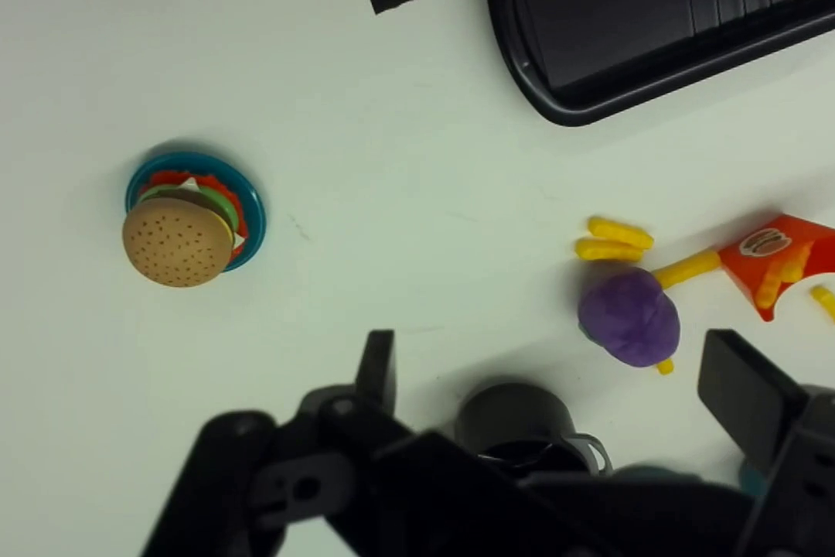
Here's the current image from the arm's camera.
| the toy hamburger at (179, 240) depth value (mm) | 369 |
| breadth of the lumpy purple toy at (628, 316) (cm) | 6.5 |
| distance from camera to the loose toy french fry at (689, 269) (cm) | 46.7 |
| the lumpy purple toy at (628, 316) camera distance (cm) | 42.9 |
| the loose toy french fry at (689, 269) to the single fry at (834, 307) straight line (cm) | 14.6 |
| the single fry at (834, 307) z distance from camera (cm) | 49.6 |
